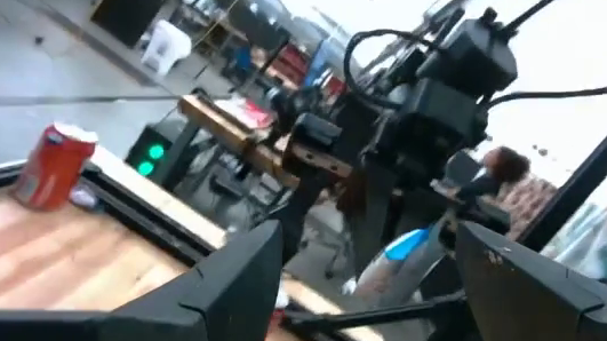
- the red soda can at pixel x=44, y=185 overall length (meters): 0.128
